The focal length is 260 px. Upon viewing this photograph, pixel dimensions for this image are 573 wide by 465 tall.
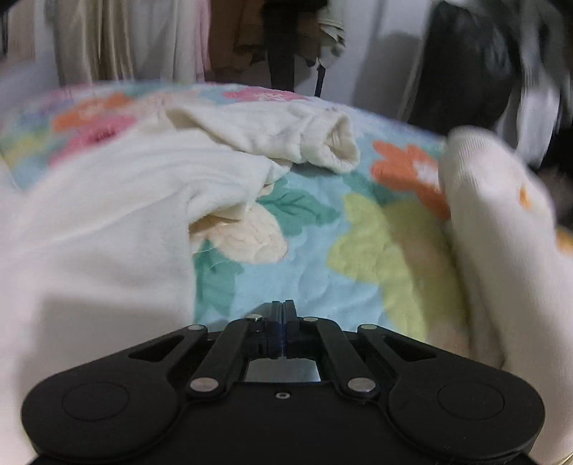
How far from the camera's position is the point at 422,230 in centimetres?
22.2

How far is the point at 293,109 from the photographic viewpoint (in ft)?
0.87

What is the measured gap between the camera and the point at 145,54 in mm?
890

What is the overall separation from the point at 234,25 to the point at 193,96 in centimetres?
42.2

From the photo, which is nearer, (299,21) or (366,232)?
(366,232)

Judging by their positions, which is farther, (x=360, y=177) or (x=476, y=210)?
(x=360, y=177)

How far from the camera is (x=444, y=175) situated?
0.19 meters

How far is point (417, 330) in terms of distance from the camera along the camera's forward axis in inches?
6.03

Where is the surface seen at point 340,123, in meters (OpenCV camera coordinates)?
(0.061, -0.133, 0.259)

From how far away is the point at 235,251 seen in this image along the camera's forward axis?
6.98 inches

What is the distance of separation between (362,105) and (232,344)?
44.16 inches

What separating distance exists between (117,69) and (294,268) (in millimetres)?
1244

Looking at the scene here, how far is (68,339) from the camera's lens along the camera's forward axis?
4.35 inches

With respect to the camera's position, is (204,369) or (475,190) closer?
(204,369)

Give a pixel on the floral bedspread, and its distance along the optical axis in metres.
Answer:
[304,258], 0.182 metres

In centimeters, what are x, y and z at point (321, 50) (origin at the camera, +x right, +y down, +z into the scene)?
(10.9, -55.2, 59.2)

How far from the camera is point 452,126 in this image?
61.7cm

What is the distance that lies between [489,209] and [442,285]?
0.232 feet
